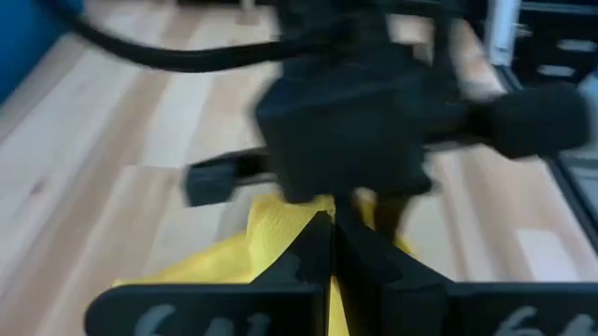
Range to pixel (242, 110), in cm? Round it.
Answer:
Somewhere near 30 cm.
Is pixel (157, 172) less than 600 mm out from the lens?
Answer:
yes
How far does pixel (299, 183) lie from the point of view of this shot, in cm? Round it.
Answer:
9 cm.
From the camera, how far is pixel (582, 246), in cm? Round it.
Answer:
The depth is 22 cm.
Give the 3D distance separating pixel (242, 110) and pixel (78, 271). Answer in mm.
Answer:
Around 183 mm, point to point.
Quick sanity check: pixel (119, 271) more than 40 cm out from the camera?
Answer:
no
